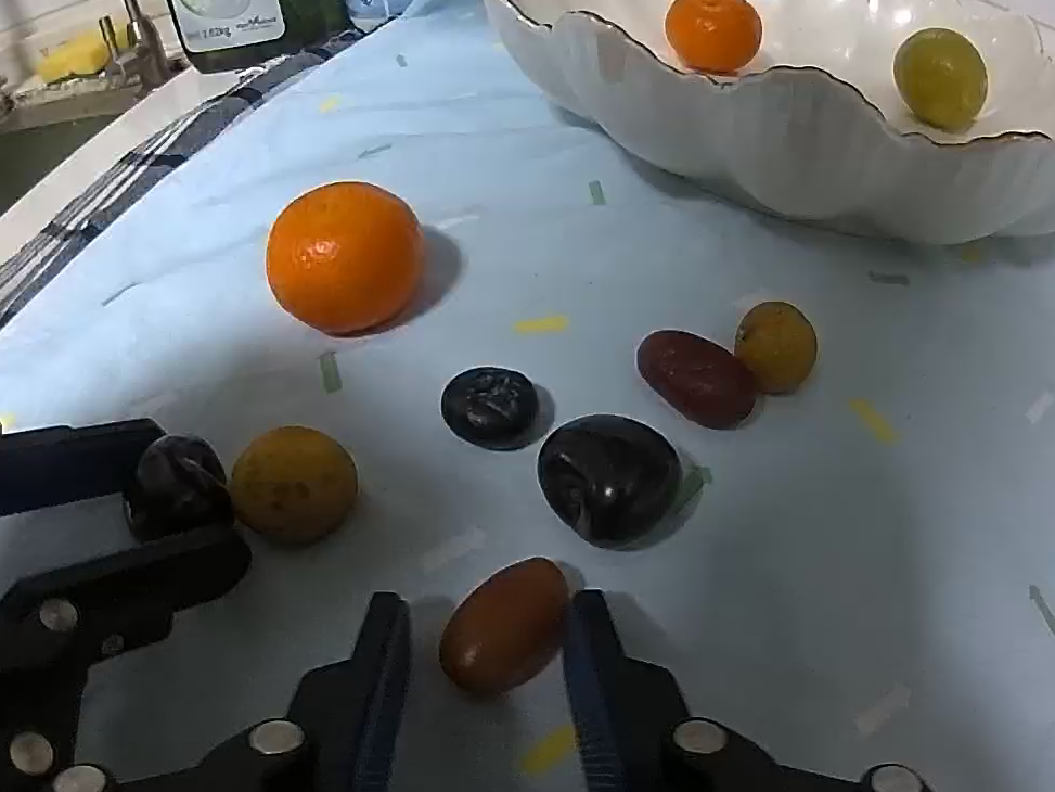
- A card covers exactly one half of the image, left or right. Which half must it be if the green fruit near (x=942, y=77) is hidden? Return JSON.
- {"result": "right"}
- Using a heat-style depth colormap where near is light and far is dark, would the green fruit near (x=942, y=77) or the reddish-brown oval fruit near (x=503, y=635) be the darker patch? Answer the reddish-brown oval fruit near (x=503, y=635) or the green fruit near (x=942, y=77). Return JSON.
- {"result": "the green fruit"}
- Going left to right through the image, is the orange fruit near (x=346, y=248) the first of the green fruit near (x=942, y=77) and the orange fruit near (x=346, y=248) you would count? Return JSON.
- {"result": "yes"}
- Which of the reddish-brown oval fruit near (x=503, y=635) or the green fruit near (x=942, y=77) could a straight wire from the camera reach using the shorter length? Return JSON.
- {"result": "the reddish-brown oval fruit"}
